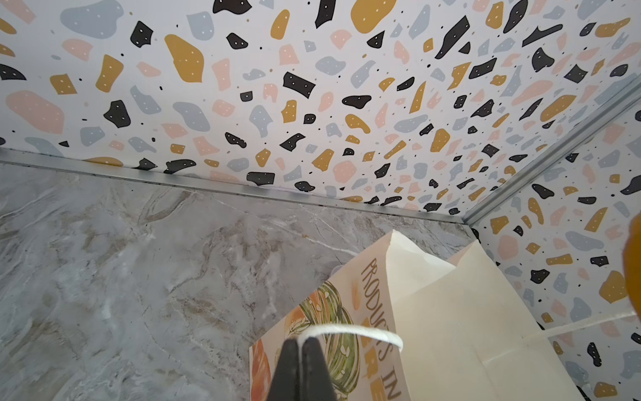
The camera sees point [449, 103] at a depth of 54.3 centimeters.
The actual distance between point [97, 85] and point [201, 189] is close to 19.5 centimeters.
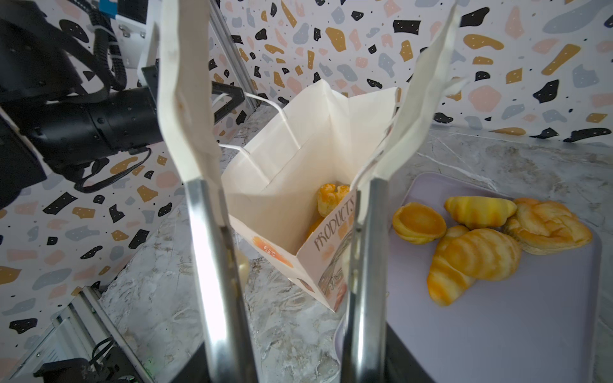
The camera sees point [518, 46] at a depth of 38.4 centimeters.
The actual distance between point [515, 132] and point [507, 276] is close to 36.1 centimeters.
